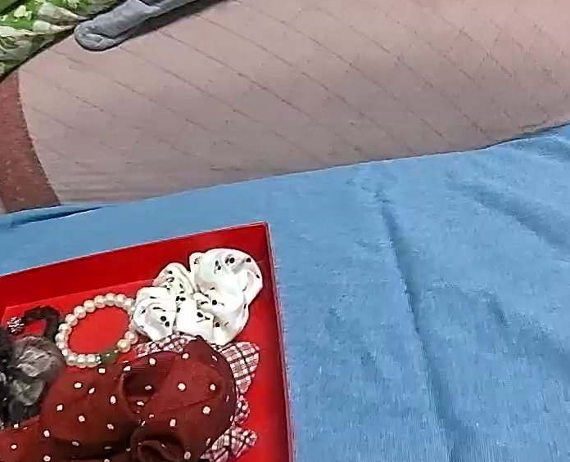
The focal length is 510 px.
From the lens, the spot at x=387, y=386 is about 283 millimeters away.
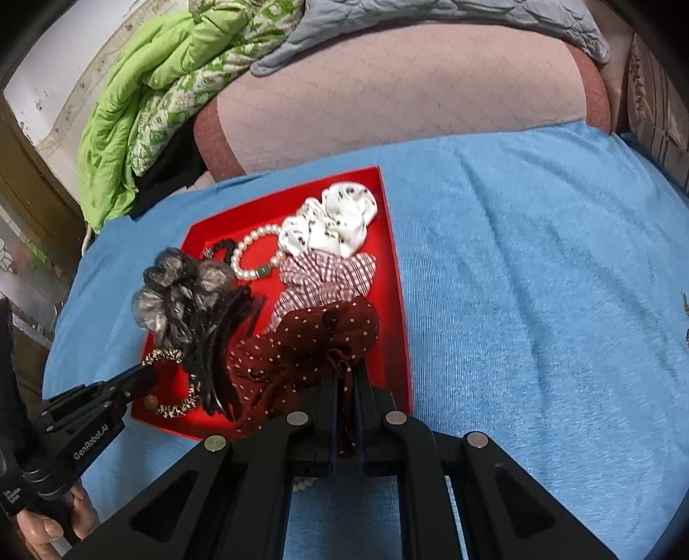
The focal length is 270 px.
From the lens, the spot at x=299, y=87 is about 294 millimeters away.
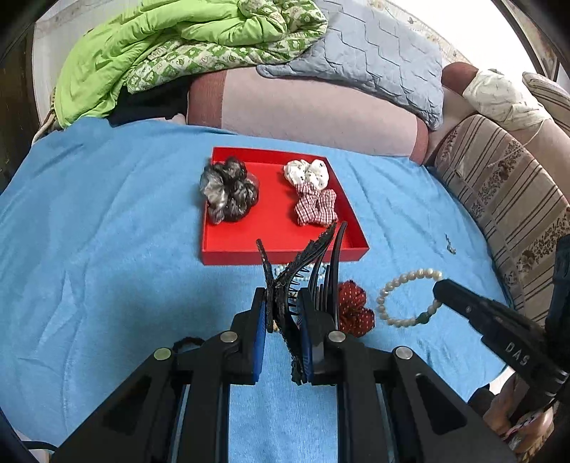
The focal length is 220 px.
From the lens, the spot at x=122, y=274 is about 224 millimeters away.
